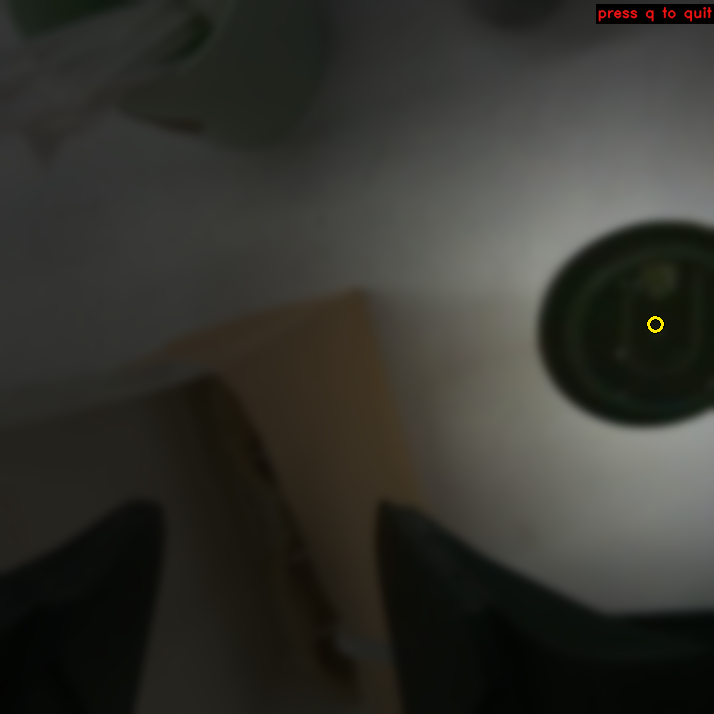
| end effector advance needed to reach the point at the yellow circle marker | 110 mm. |
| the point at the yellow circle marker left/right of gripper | Right. |
